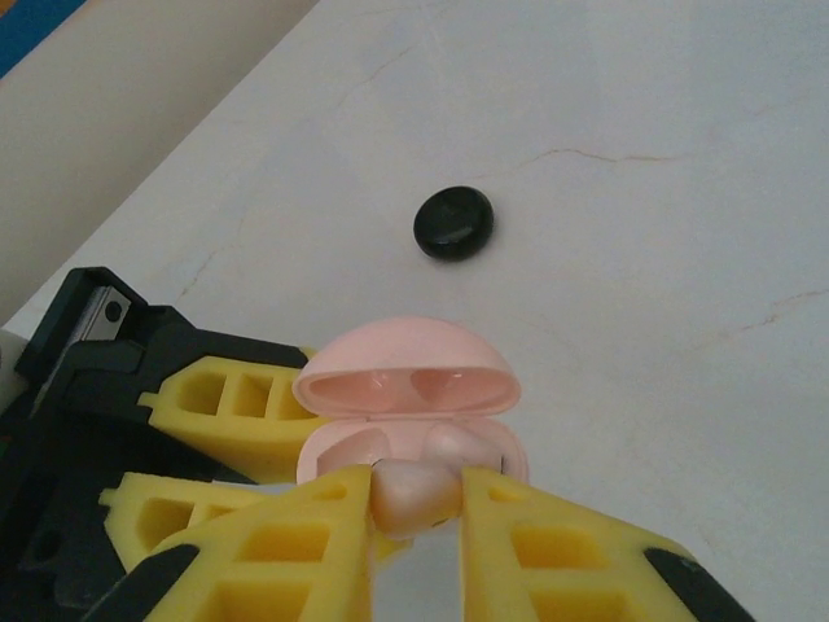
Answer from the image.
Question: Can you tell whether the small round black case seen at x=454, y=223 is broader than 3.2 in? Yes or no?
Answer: no

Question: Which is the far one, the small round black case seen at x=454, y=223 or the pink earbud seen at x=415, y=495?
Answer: small round black case

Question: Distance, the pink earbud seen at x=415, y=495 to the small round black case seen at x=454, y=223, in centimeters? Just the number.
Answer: 22.9

